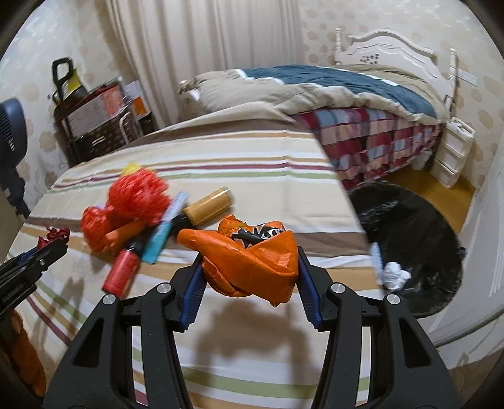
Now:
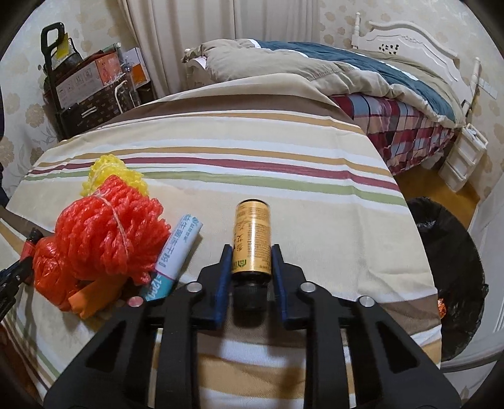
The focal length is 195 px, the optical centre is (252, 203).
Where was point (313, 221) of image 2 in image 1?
[257, 191]
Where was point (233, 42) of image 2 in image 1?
[222, 74]
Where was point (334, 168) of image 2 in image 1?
[280, 162]
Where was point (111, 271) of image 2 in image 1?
[138, 208]
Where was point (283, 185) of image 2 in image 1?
[242, 175]
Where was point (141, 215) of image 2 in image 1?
[157, 185]
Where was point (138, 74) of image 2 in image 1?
[139, 106]
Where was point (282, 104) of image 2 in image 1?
[251, 125]
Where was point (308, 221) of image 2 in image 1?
[254, 191]
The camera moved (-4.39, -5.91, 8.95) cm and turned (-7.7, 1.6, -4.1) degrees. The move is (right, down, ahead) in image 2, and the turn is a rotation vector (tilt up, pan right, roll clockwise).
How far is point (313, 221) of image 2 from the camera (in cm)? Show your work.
In image 1: (257, 191)
Lens distortion: small
Corrected for the turn = (257, 191) rotated by (7.7, -1.6, 4.1) degrees = (253, 165)
Parallax in x = 253 - 313 = -60 px
Pixels from centre = 253 - 252 = 1 px
Depth = (focal length * move right - pixels from centre * move ahead) / parallax = (195 * (-4.39) - 1 * 8.95) / (-60) = (-856.05 - 8.95) / (-60) = -865 / (-60) = 14.4 cm
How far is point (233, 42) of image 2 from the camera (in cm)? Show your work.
In image 1: (222, 74)
Lens distortion: too large to triangulate
Depth ~ 76.7 cm
